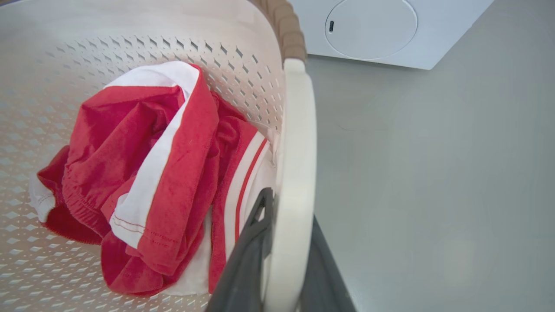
Question: depth from camera for pixel (x=107, y=73)
Answer in centimeters. Roughly is fine. Use a full sentence.
Answer: Pixel (x=107, y=73) lies at roughly 20 centimeters from the camera.

Question: Camera-to-pixel (x=42, y=98) range? Answer in centimeters. Roughly is fine. Use a full sentence.
Answer: Along the camera's viewing axis, pixel (x=42, y=98) is 19 centimeters out.

Question: Work out how far pixel (x=166, y=110) is from the camera's viewpoint. Answer in centimeters. Roughly is fine. Use a full sentence.
Answer: Seen from the camera, pixel (x=166, y=110) lies at a depth of 17 centimeters.

Question: What's the straight distance from pixel (x=161, y=117) over to pixel (x=102, y=130)? Answer in centimeters. Roughly is fine. Use a full sentence.
Answer: The segment joining pixel (x=161, y=117) and pixel (x=102, y=130) has a length of 5 centimeters.

Question: How far away from the viewer does pixel (x=118, y=160) sit? Answer in centimeters. Roughly is fine. Use a full sentence.
Answer: Pixel (x=118, y=160) is at a depth of 16 centimeters.

Question: Pixel (x=124, y=99) — depth? Answer in centimeters. Roughly is fine. Use a full sentence.
Answer: Judging by eye, pixel (x=124, y=99) is 17 centimeters from the camera.

Question: Depth of pixel (x=161, y=117) from the viewer? Answer in centimeters. Roughly is fine. Use a full sentence.
Answer: In camera coordinates, pixel (x=161, y=117) has a depth of 17 centimeters.

Question: What distance is pixel (x=102, y=130) from the camera at? Answer in centimeters. Roughly is fine. Use a full sentence.
Answer: Pixel (x=102, y=130) lies at roughly 17 centimeters from the camera.

